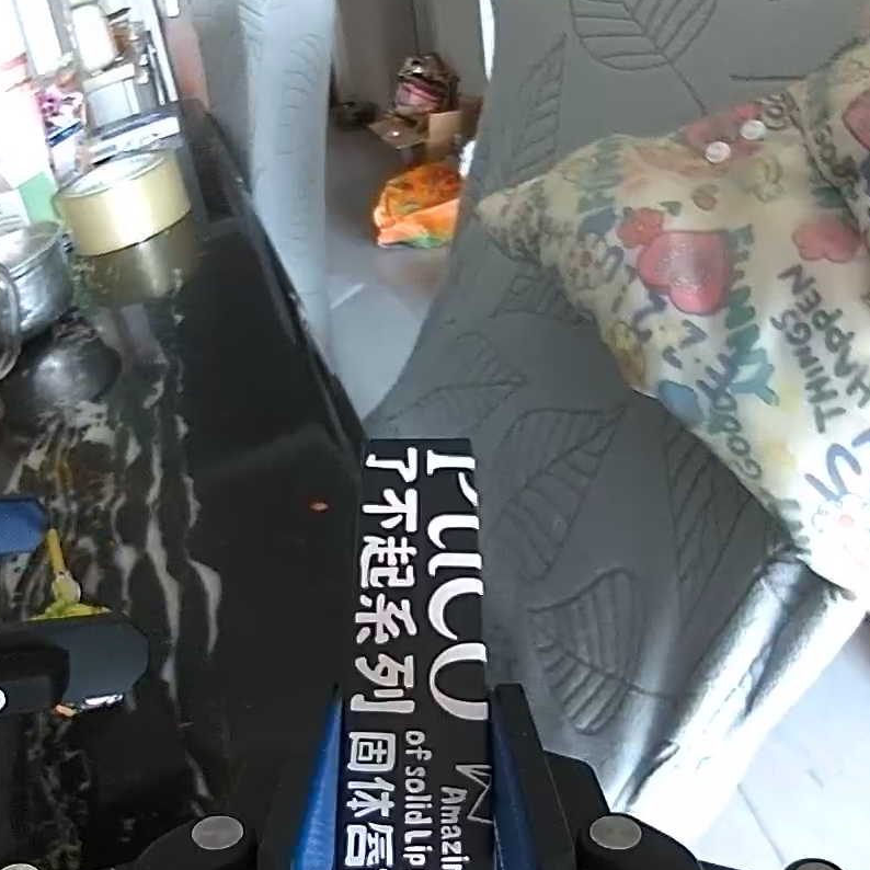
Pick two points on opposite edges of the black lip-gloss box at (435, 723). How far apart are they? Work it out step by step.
True size ≈ 2.5 cm
Opposite edges: (343, 723), (488, 723)
Apparent size = 488 - 343 = 145 px
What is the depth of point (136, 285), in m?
0.390
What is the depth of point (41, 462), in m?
0.279
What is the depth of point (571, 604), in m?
0.362
